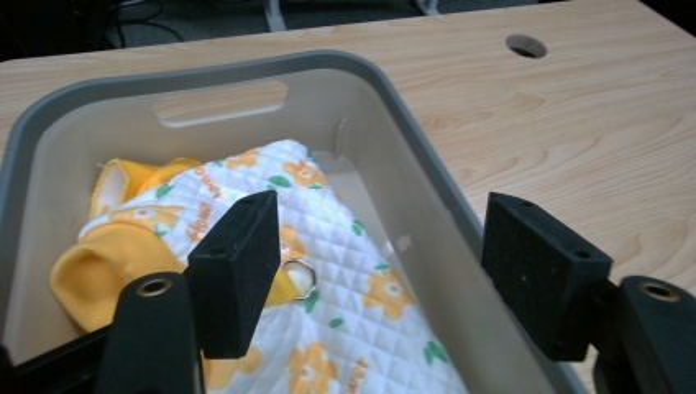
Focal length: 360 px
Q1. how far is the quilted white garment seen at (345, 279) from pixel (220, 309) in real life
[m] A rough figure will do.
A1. The quilted white garment seen at (345, 279) lies at a distance from pixel (220, 309) of about 0.14 m.

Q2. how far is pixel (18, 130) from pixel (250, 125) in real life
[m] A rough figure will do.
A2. A string stretched from pixel (250, 125) to pixel (18, 130) would measure 0.12 m.

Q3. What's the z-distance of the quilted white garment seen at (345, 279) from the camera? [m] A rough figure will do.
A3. The quilted white garment seen at (345, 279) sits 0.20 m from the camera.

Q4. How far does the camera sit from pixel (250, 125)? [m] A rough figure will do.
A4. Pixel (250, 125) appears at a camera distance of 0.25 m.

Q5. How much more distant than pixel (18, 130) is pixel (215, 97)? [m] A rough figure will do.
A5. The offset in depth of pixel (215, 97) relative to pixel (18, 130) is 0.13 m.

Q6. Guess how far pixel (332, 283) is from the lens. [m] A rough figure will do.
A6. The camera is separated from pixel (332, 283) by 0.20 m.

